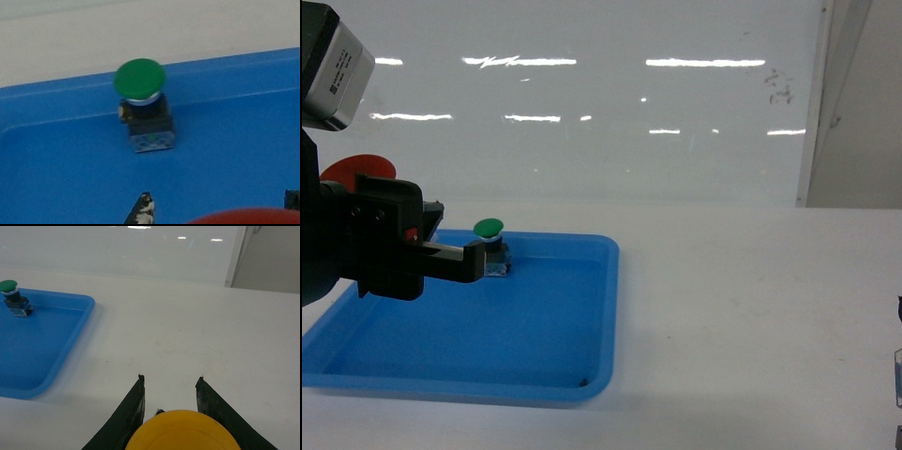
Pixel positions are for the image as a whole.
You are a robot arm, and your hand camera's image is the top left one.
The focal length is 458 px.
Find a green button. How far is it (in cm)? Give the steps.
Pixel: (140, 80)
Edge pixels: (114, 80), (165, 80)
Apparent size = 165 - 114 = 51 px
Actual size: about 3.7 cm
Distance = focal length * actual size / apparent size = 458 * 3.7 / 51 = 33.2 cm
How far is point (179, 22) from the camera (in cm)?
49.5
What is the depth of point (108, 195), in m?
0.355
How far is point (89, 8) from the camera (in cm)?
52.9
